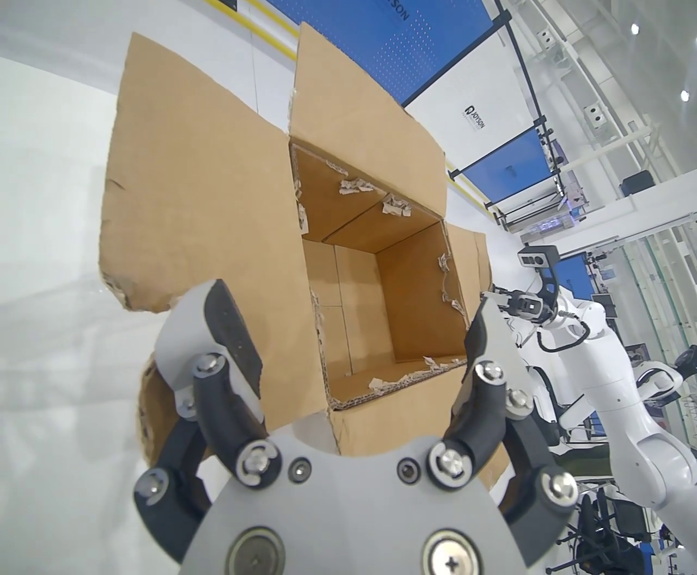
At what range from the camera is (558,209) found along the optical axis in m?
4.610

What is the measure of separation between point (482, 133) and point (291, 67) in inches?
84.91

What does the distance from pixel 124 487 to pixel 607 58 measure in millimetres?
7583

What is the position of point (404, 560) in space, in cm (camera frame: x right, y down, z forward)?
(0.9, 5.1, 4.6)

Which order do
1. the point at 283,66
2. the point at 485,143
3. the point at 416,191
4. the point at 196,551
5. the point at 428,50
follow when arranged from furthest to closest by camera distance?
the point at 485,143
the point at 428,50
the point at 283,66
the point at 416,191
the point at 196,551

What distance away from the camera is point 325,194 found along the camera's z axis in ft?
0.981

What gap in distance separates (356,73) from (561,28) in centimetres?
722.0

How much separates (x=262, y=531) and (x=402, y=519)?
28 mm

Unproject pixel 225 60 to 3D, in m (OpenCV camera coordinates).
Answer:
(-0.658, -1.166, 1.253)

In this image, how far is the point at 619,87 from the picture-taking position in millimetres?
4102

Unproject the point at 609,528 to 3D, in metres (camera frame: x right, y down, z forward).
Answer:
(2.438, 2.298, 2.088)

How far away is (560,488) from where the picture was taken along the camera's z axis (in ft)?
0.202

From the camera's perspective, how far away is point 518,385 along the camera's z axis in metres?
0.083

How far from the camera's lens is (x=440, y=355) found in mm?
412

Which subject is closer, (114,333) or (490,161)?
(114,333)

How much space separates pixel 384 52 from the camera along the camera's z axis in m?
1.838

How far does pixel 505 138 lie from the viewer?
2.866 meters

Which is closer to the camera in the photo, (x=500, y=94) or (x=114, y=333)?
(x=114, y=333)

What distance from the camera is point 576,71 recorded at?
4301 millimetres

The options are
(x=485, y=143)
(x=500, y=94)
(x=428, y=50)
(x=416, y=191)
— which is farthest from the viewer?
(x=485, y=143)

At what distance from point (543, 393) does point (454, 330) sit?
2750 millimetres

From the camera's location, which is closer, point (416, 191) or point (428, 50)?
point (416, 191)

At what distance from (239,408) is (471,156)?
3.781 meters
